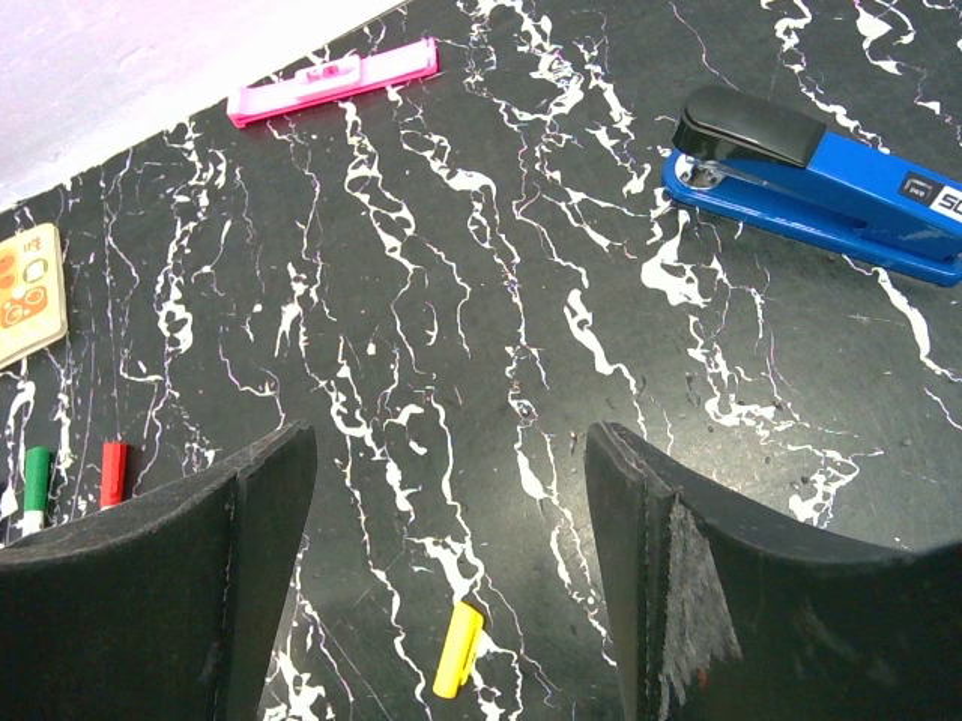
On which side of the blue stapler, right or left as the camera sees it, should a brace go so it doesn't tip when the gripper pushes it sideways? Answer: right
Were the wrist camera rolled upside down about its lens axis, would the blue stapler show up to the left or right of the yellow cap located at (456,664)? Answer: left
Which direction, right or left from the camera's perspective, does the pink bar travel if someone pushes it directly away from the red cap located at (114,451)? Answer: right
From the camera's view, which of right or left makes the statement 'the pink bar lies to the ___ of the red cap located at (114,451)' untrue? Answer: left
